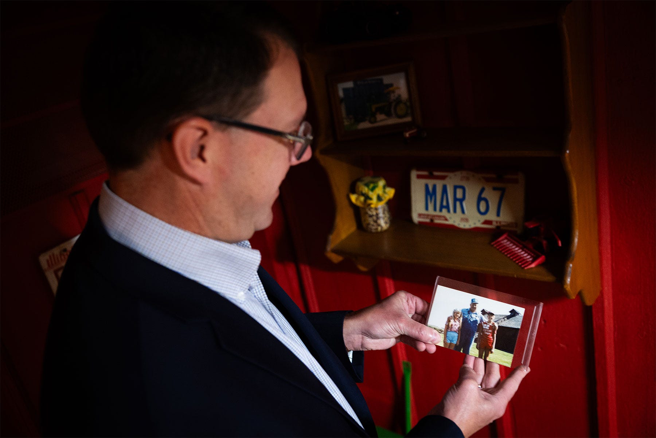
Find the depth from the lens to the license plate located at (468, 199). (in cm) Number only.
165.0

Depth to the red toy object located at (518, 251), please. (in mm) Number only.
1536

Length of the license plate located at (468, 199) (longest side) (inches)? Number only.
10.5

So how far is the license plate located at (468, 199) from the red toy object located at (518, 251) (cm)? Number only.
18.6

